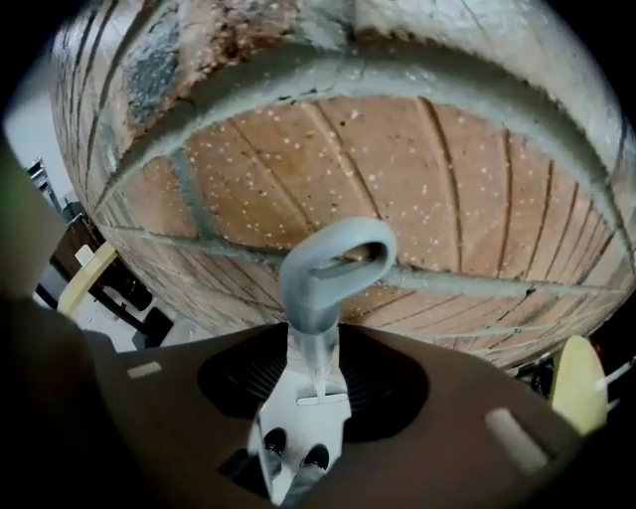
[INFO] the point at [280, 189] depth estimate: 0.04 m
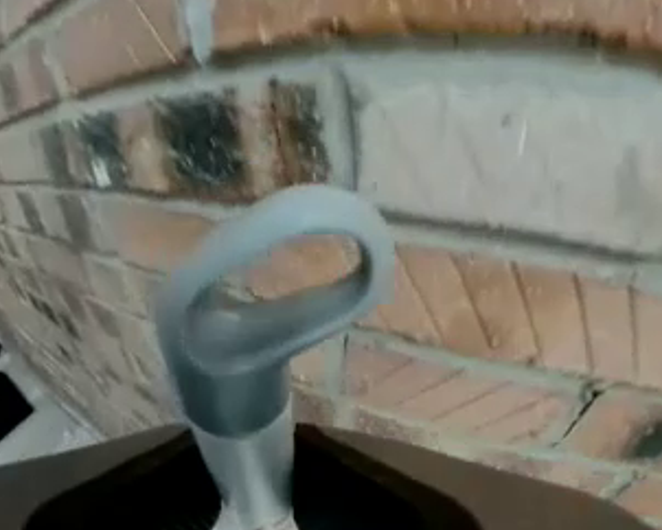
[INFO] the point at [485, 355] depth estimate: 0.14 m
